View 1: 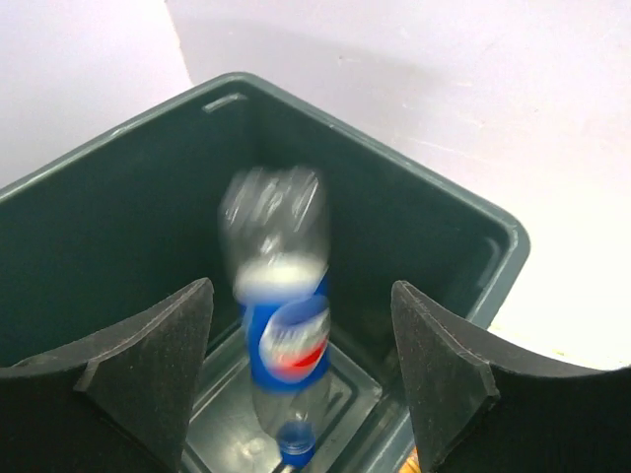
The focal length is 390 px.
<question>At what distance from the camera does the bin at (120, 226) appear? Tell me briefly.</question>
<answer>That's 308 mm.</answer>
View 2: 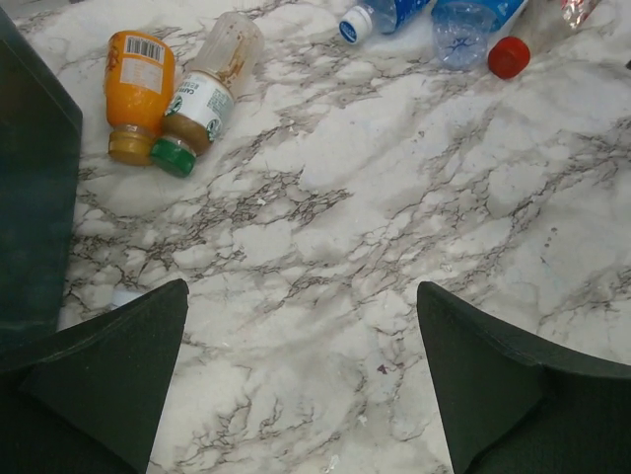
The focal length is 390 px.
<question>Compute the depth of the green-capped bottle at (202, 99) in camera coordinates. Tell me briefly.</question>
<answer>357 mm from the camera.</answer>
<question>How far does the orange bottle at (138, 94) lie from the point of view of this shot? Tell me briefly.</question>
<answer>Roughly 352 mm.</answer>
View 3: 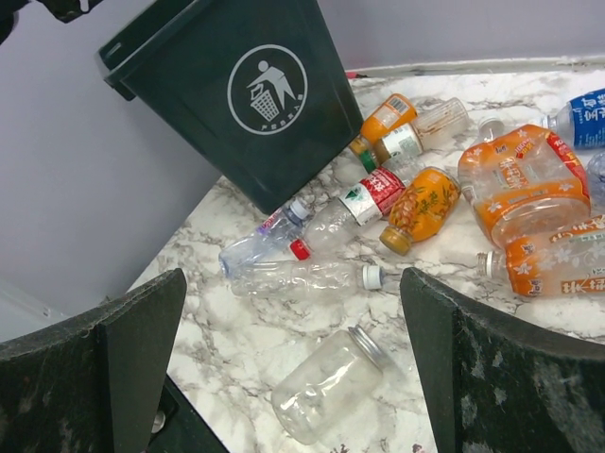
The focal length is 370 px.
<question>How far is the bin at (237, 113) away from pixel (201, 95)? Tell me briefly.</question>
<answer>About 59 mm.</answer>
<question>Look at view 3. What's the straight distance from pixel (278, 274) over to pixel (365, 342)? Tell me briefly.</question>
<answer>Best guess: 176 mm.</answer>
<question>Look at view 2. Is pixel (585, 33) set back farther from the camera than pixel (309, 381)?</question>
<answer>yep</answer>
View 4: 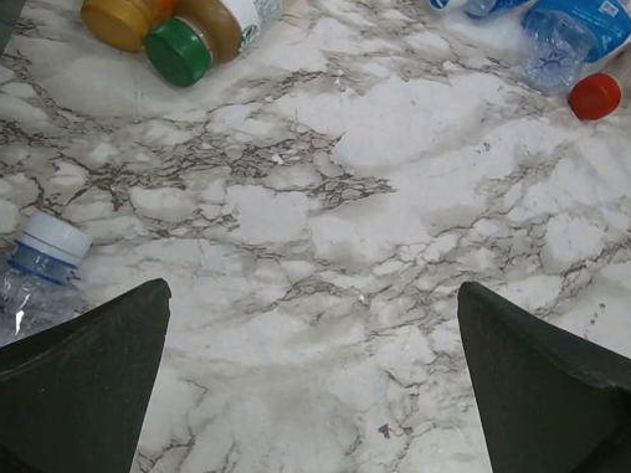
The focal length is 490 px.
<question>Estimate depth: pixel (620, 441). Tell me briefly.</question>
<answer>About 64 mm from the camera.</answer>
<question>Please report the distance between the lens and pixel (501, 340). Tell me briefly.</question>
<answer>That's 109 mm.</answer>
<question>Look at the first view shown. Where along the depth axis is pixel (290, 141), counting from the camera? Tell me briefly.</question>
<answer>About 320 mm from the camera.</answer>
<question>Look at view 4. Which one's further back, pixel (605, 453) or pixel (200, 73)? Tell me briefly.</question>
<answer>Pixel (200, 73) is more distant.</answer>
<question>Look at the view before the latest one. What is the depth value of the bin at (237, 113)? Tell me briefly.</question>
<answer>Roughly 543 mm from the viewpoint.</answer>
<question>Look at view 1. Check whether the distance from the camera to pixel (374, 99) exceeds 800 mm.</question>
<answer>nope</answer>
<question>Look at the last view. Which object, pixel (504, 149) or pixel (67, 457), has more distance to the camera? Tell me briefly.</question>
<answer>Pixel (504, 149) is the farther one.</answer>
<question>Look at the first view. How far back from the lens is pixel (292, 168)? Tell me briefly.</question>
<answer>It's roughly 342 mm from the lens.</answer>
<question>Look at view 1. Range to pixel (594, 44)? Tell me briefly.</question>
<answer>Looks like 292 mm.</answer>
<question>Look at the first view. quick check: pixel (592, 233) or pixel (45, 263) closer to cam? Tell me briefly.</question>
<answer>The nearer one is pixel (45, 263).</answer>
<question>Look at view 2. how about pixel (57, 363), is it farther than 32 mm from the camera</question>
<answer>yep</answer>
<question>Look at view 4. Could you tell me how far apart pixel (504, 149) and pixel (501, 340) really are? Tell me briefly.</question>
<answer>It comes to 340 mm.</answer>
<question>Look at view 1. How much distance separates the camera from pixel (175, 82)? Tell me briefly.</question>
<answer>Roughly 473 mm from the viewpoint.</answer>
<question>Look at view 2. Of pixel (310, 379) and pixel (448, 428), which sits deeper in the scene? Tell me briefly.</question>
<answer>Pixel (310, 379) is further away.</answer>
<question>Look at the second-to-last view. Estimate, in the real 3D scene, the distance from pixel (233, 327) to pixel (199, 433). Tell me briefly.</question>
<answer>Looks like 152 mm.</answer>
